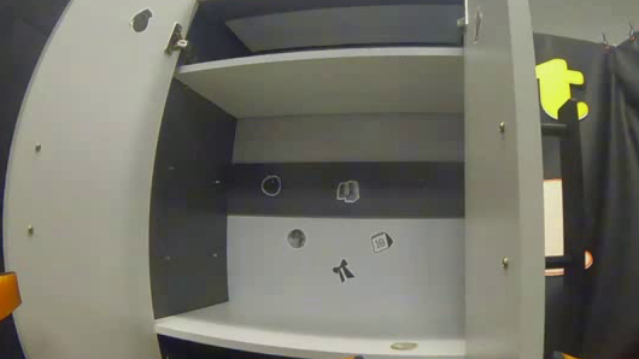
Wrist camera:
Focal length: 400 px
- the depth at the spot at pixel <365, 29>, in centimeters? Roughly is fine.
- Estimated at 74 cm.
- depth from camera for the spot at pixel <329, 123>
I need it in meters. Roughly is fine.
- I'd estimate 0.82 m.
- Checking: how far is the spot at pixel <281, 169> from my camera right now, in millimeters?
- Roughly 822 mm.
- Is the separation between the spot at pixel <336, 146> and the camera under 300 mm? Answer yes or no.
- No.
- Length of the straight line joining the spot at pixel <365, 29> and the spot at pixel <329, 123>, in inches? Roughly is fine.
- roughly 9 in
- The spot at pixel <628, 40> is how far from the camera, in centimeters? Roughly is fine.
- Somewhere near 102 cm.
